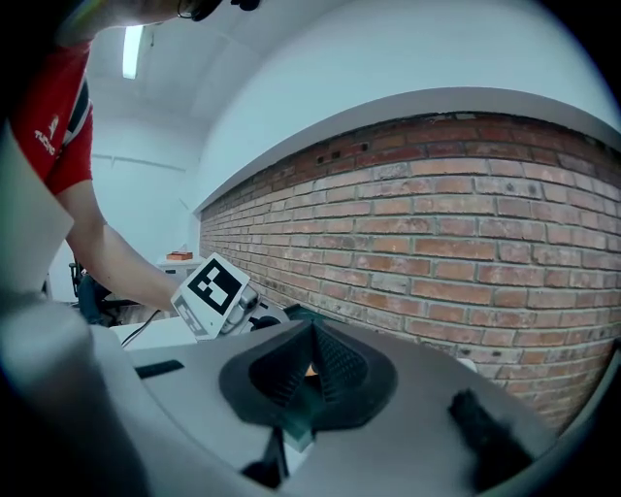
Query: depth from camera for pixel column 194, row 242
Answer in a sentence.
Result: The distance from the camera to pixel column 194, row 242 comes out to 201 cm.
Query: Determine the distance from pixel column 407, row 191 to pixel column 194, row 242. Answer in a sentence.
Result: The real-world distance between pixel column 407, row 191 and pixel column 194, row 242 is approximately 271 cm.
Query: distance from camera to pixel column 398, row 178? Answer in a sentence.
Result: The distance from the camera to pixel column 398, row 178 is 39 cm.
Query: From where this photo was taken, how far away is pixel column 407, row 191? Answer in a sentence.
Result: Along the camera's viewing axis, pixel column 407, row 191 is 38 cm out.
Query: Pixel column 309, row 205 or pixel column 405, row 314, farther from camera? Answer in a sentence.
Result: Comparing pixel column 309, row 205 with pixel column 405, row 314, the object at greater depth is pixel column 309, row 205.
Query: Could you check if pixel column 260, row 160 is closer to the camera than 200 cm?
Result: Yep
